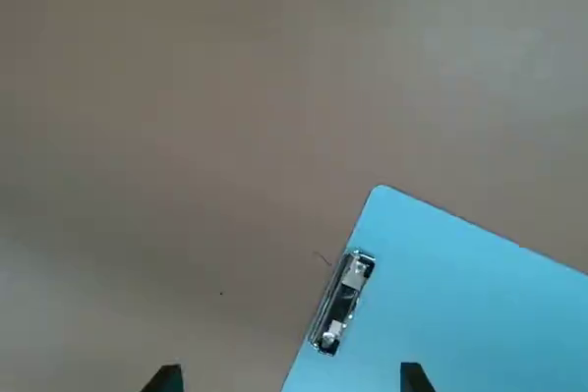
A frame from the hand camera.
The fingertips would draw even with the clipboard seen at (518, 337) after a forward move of 18.6 centimeters.
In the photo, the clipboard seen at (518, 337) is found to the right of the gripper.
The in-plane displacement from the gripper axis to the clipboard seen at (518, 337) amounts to 19.4 centimeters right and 6.3 centimeters down.
